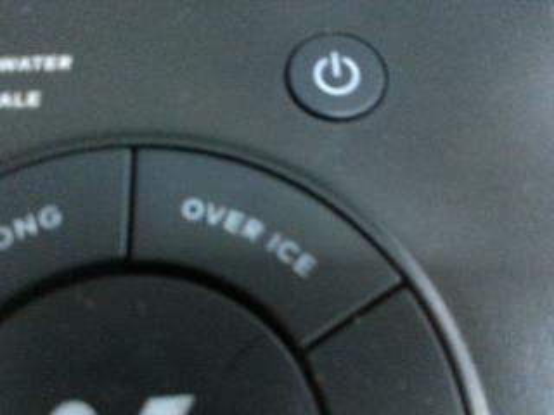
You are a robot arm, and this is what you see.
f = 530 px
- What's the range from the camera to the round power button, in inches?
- 2.5 inches
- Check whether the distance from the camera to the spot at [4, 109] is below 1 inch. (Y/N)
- N
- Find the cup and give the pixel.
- not in view
